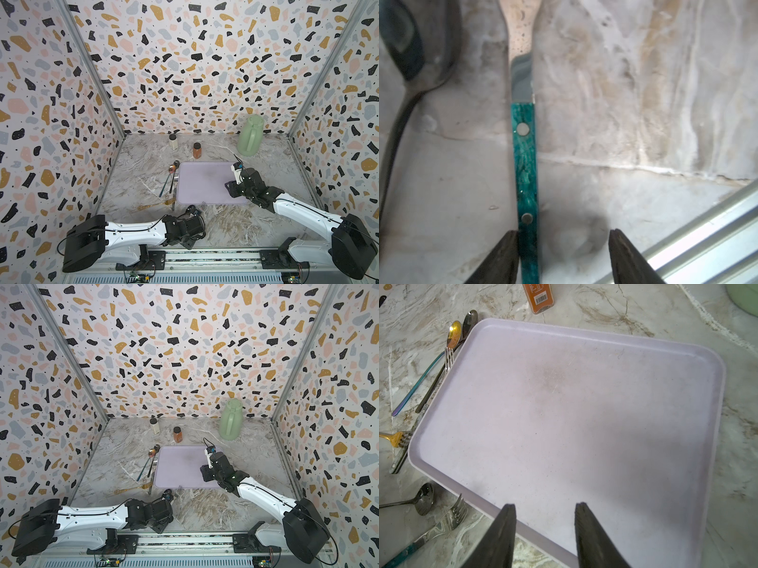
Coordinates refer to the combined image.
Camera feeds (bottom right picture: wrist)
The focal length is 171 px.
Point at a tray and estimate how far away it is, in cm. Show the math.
Location: (569, 421)
Edges: (418, 427), (712, 466)
Size in pixels = sqrt((712 - 418)**2 + (466 - 427)**2) = 297 px
Actual size ~ 39.0 cm
Depth = focal length * actual size / size in pixels = 171 * 39.0 / 297 = 22.5 cm
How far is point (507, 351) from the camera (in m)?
0.295
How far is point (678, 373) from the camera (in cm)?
21.1
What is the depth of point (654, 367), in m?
0.221
